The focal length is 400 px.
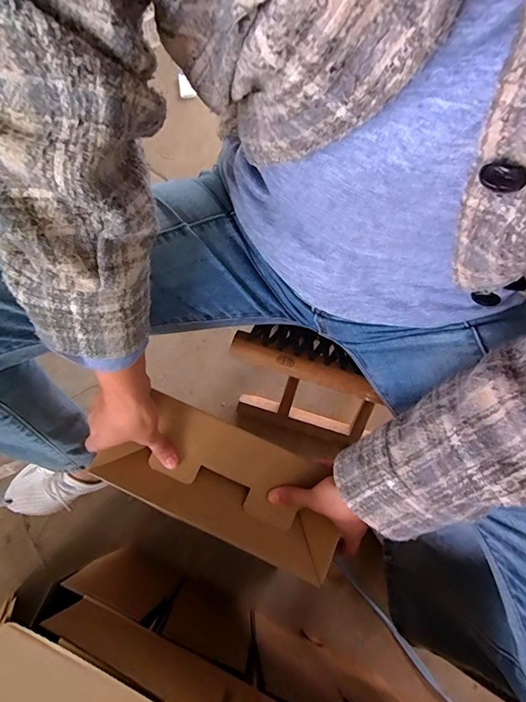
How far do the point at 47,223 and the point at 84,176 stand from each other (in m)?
0.057

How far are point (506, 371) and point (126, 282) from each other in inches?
11.73

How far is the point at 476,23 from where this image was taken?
6.01 inches

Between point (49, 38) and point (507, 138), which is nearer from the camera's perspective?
point (507, 138)

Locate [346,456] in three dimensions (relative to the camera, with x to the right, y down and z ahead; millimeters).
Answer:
(82, 103, 395)

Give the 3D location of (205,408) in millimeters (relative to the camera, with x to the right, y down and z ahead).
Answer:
(-119, 119, 843)

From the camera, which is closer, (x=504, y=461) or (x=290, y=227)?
(x=504, y=461)

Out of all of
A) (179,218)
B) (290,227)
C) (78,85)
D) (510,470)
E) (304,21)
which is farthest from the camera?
(179,218)

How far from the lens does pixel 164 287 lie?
401 mm

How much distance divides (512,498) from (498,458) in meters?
0.035

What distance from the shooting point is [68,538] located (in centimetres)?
72.5

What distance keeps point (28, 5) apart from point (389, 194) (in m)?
0.204

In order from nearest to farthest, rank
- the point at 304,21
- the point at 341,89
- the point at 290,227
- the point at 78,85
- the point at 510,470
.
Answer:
the point at 304,21 < the point at 341,89 < the point at 78,85 < the point at 510,470 < the point at 290,227

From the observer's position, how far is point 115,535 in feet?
2.403

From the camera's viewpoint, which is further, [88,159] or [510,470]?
[510,470]

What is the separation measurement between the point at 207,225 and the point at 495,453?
1.074 ft

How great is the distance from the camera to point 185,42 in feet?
0.835

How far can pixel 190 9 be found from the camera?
21.9 cm

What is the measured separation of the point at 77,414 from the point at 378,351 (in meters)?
0.399

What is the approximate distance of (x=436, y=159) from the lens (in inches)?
7.93

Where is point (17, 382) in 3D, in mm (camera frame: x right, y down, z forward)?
(-257, 33, 423)

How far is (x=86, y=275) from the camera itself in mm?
289

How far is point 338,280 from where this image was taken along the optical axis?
0.357 metres
